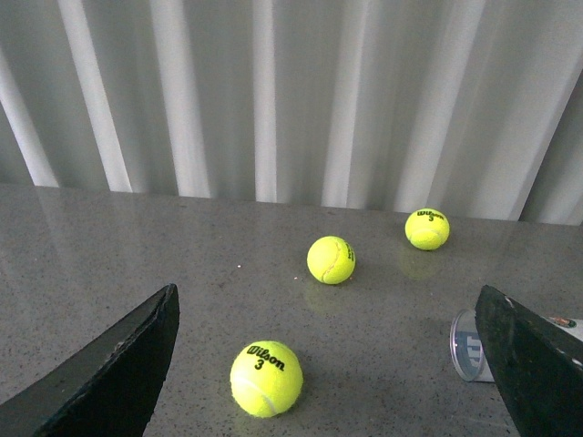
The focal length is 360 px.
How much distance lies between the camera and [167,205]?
26.99 inches

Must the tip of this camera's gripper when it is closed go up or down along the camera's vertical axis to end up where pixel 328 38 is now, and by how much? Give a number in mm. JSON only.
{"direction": "up", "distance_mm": 309}

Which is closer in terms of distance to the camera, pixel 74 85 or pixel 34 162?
pixel 74 85

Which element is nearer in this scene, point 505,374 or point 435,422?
point 505,374

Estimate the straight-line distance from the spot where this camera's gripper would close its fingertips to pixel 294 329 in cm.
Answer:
35.3

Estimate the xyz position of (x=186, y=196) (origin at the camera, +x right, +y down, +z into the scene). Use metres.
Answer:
(-0.210, -0.056, 0.730)

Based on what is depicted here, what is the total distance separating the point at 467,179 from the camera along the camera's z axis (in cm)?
68.2

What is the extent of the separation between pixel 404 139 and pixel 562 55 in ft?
0.83

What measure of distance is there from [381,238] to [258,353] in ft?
1.19

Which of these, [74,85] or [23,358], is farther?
[74,85]

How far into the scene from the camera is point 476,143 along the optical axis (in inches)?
25.30

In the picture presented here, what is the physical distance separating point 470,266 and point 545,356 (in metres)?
0.55

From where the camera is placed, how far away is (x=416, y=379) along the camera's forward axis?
1.275 ft

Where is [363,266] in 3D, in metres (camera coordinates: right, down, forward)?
(0.110, 0.065, 0.556)

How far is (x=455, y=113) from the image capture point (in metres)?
0.60

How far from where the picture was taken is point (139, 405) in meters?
0.08

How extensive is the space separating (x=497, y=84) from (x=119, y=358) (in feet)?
2.25

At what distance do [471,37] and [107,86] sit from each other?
1.900ft

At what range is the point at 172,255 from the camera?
55.4 centimetres

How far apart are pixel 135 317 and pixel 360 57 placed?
1.876ft

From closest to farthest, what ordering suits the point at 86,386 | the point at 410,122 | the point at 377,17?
the point at 86,386 → the point at 377,17 → the point at 410,122

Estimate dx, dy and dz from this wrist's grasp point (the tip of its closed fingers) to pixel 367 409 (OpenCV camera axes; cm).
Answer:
(6.6, 16.1, 25.4)

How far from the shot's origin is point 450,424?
34.7 centimetres

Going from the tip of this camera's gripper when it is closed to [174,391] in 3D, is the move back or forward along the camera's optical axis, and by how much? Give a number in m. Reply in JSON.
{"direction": "forward", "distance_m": 0.259}

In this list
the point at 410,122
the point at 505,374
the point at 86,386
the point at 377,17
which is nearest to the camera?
the point at 86,386

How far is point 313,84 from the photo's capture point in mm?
603

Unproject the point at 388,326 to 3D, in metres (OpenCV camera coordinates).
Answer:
(0.121, 0.128, 0.452)
